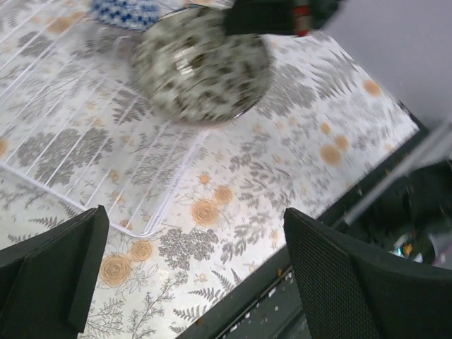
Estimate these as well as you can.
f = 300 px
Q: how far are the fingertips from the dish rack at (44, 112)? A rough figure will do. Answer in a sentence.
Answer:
The Euclidean distance from the gripper fingertips to the dish rack is 0.40 metres.
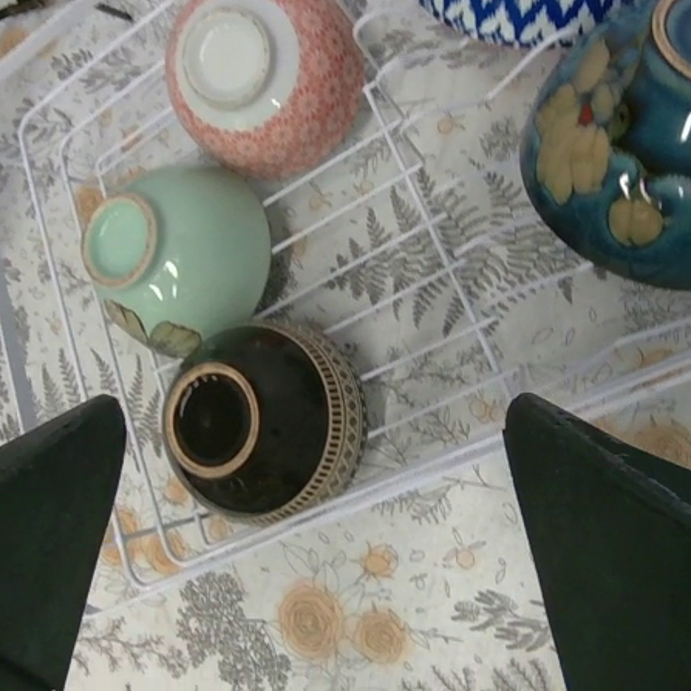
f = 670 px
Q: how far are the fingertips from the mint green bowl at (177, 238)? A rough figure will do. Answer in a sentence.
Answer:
The Euclidean distance from the gripper fingertips to the mint green bowl at (177, 238) is 0.23 metres.
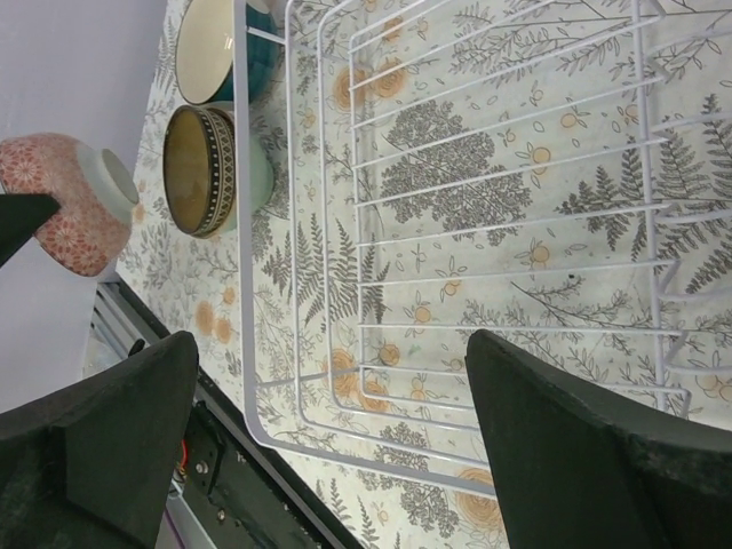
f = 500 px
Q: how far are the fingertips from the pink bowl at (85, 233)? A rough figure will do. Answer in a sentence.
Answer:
The Euclidean distance from the gripper fingertips to the pink bowl is 0.26 metres.
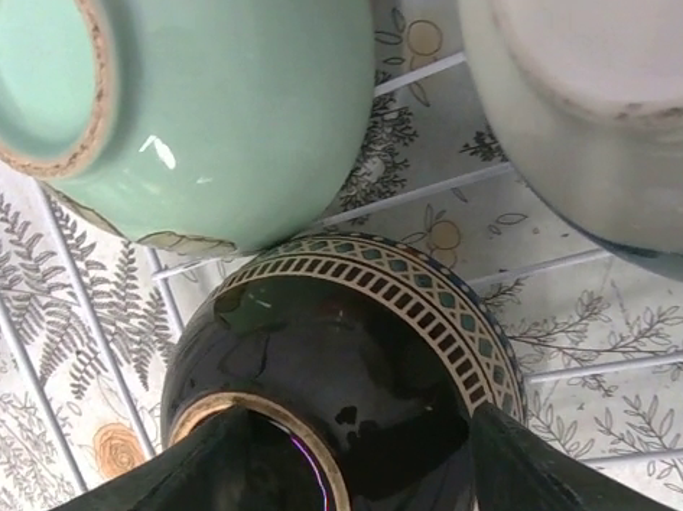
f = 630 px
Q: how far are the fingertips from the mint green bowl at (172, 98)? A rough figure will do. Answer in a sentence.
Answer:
The Euclidean distance from the gripper fingertips to the mint green bowl is 0.08 metres.
